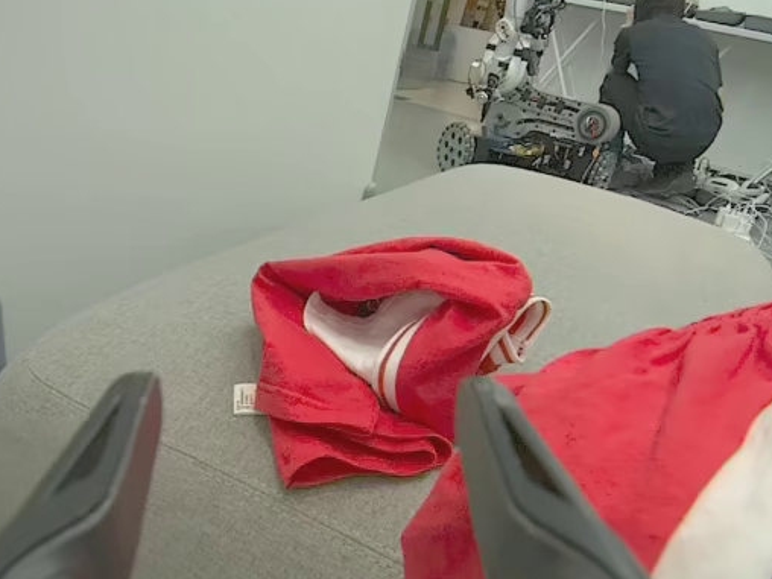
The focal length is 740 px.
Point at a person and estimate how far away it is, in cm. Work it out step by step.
Pixel: (657, 67)
Endpoints: (617, 110), (720, 51)
Span in pixels = sqrt((720 - 617)^2 + (110 - 51)^2) = 119 px
Real span: about 41.4 cm
Depth = focal length * real span / span in pixels = 740 * 41.4 / 119 = 257.4 cm
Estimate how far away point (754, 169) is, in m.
3.45
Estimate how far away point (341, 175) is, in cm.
138.9
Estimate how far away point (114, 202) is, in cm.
89.5
